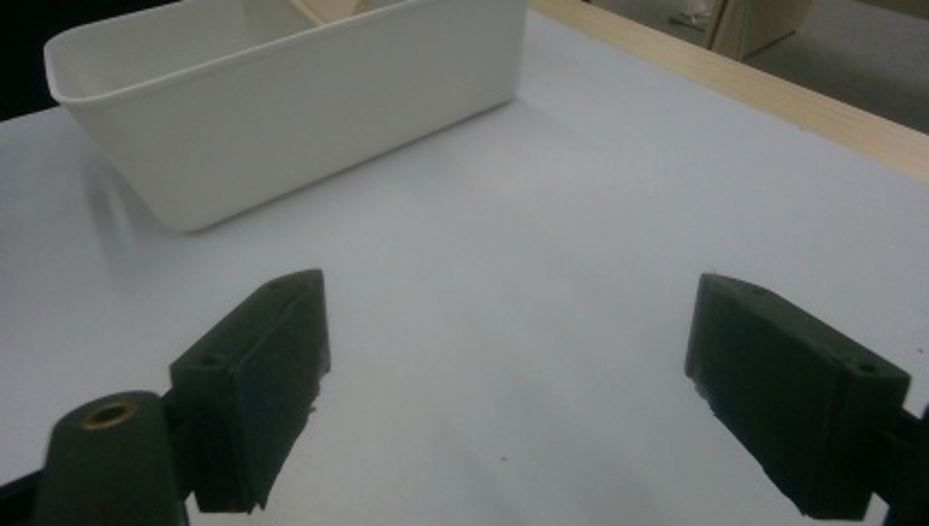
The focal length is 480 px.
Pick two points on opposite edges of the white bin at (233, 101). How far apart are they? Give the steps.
Physical span ≈ 25.5 cm
Edges: (94, 138), (521, 31)
Apparent span = √((521 − 94)² + (138 − 31)²) = 440 px
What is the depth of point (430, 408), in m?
0.206
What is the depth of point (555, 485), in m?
0.183
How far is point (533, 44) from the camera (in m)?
0.424
